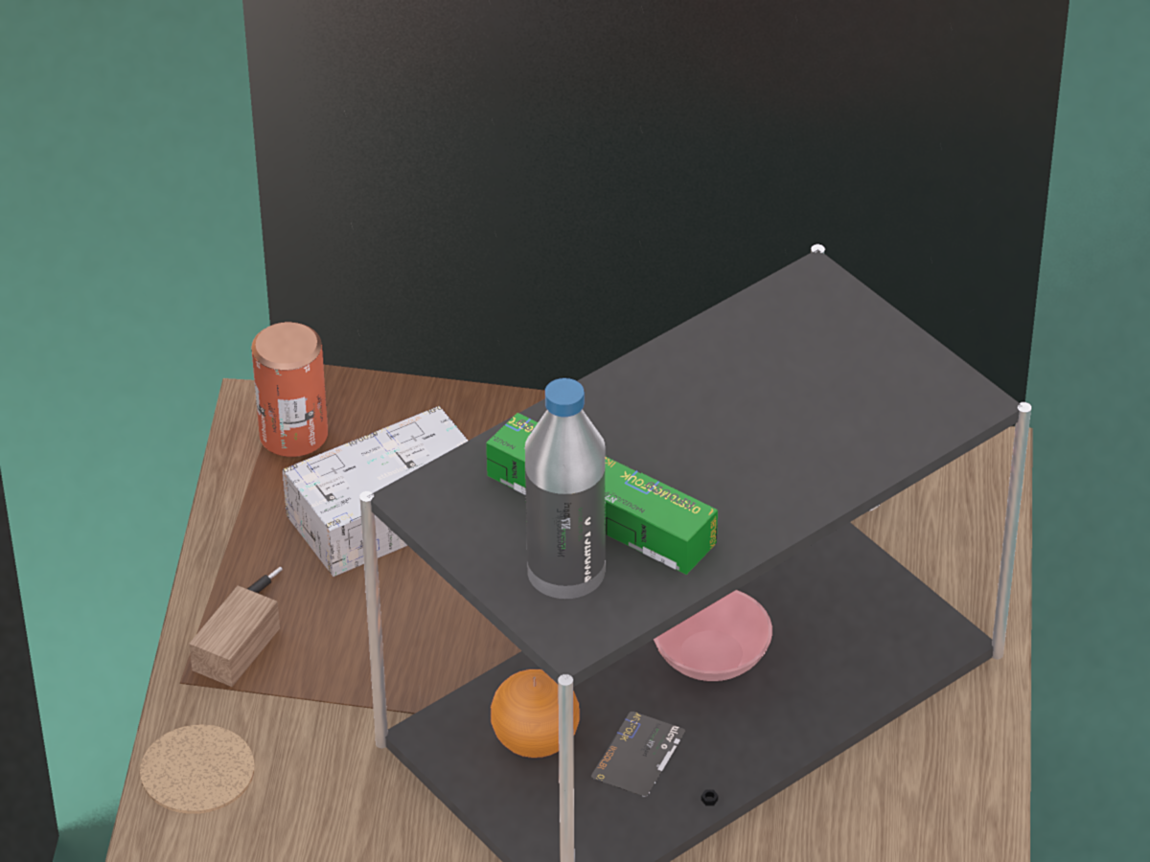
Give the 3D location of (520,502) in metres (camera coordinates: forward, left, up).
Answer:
(3.002, 0.045, -0.059)

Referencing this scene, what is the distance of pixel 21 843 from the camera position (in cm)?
390.9

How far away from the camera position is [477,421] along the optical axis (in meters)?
3.52

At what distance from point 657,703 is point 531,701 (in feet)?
0.47

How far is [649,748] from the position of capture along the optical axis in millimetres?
3196

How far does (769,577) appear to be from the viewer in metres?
3.35

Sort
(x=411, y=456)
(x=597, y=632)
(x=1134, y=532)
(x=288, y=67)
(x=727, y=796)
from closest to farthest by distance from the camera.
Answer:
(x=597, y=632), (x=727, y=796), (x=411, y=456), (x=288, y=67), (x=1134, y=532)

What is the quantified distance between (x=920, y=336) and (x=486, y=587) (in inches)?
18.79

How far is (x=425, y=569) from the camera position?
3.37m

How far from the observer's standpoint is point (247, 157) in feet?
16.32

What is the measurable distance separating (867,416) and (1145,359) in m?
1.67

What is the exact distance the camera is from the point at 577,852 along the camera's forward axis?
10.208 ft

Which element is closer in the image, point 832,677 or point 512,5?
point 832,677

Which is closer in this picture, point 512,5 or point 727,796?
point 727,796

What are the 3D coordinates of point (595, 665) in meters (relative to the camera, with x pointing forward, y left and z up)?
(2.875, -0.016, -0.186)

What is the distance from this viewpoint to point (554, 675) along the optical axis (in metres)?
2.87

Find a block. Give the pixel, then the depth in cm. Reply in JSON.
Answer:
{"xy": [234, 636], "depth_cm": 326.5}

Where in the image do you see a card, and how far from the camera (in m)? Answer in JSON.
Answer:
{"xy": [638, 754], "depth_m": 3.191}

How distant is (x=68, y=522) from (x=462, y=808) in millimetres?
1433
